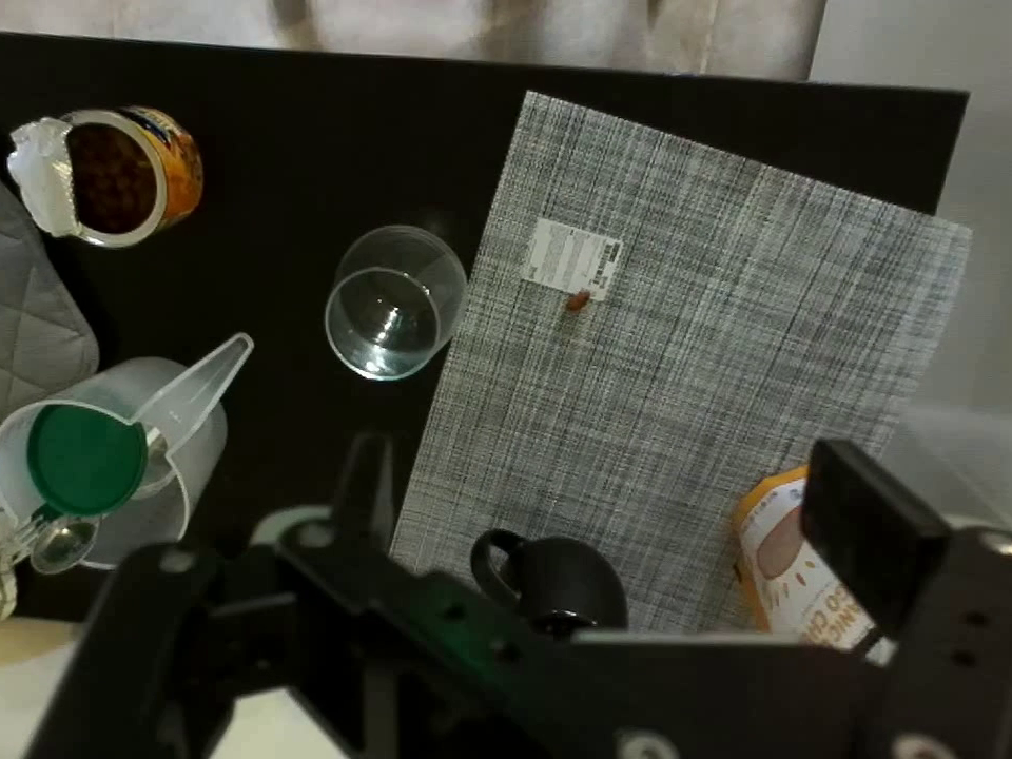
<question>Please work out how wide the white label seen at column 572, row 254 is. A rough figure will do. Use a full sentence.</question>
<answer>The white label seen at column 572, row 254 is roughly 6 centimeters across.</answer>
